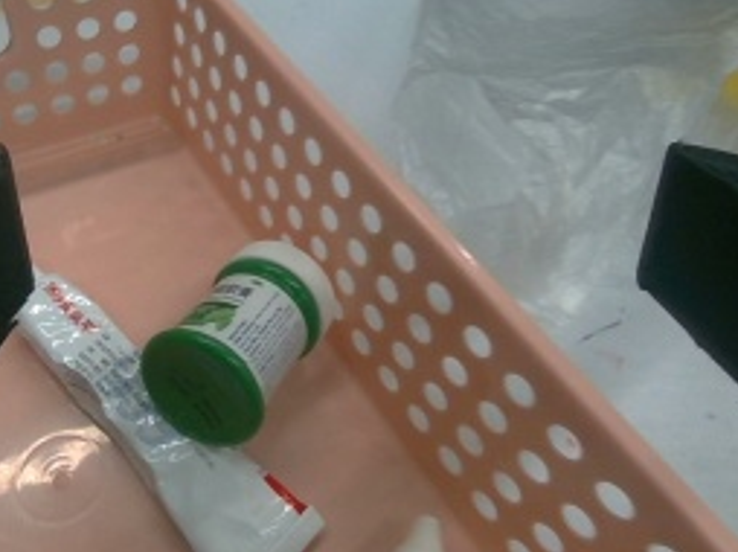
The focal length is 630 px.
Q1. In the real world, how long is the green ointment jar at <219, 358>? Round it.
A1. about 0.06 m

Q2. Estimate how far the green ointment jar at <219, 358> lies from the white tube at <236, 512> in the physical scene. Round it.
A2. about 0.05 m

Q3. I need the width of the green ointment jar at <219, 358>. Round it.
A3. about 0.03 m

